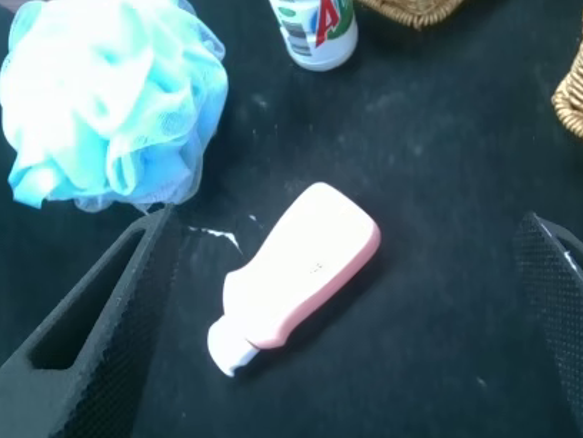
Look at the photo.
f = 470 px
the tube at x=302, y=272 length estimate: 118 mm
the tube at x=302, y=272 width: 46 mm
